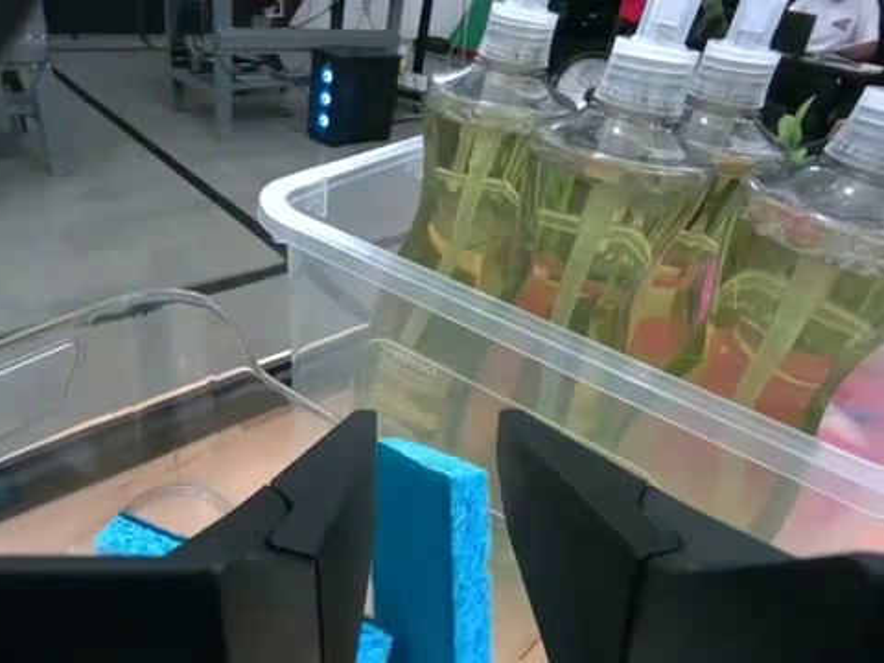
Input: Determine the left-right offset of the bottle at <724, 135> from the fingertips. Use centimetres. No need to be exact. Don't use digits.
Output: right eleven centimetres
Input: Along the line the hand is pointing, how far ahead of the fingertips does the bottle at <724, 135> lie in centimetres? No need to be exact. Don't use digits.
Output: twelve centimetres
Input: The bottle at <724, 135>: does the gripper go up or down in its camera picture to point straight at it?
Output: up
